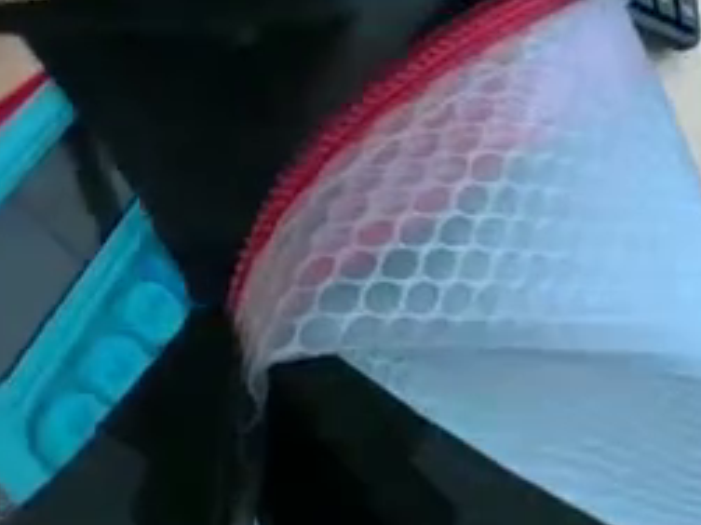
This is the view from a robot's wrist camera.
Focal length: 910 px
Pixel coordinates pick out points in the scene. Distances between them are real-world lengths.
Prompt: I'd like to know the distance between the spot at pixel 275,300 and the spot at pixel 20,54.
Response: around 22.2 centimetres

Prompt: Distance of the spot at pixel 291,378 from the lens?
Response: around 8.7 centimetres

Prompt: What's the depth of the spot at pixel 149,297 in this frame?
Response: around 19.2 centimetres

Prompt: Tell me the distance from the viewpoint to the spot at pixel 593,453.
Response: around 12.0 centimetres

